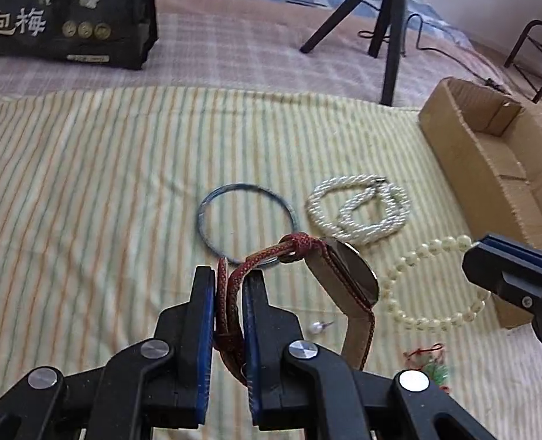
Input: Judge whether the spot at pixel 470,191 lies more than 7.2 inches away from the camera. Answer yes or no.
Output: yes
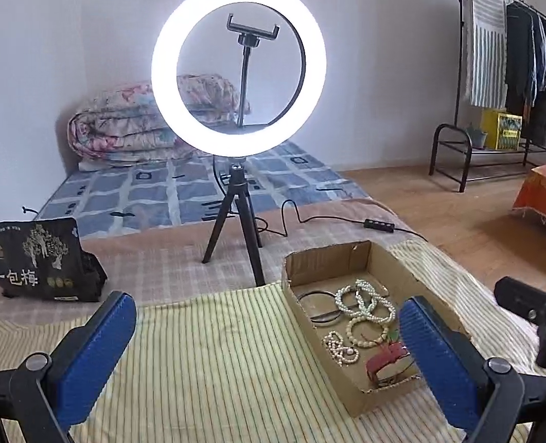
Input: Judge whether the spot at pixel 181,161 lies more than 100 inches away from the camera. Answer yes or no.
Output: no
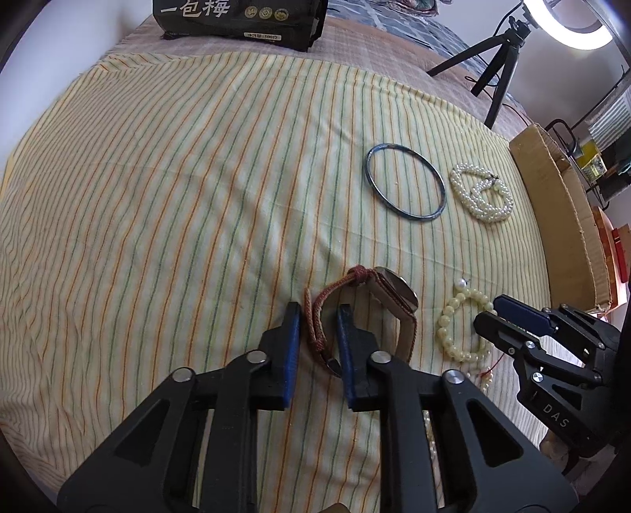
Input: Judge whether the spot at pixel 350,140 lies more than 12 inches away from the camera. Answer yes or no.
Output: no
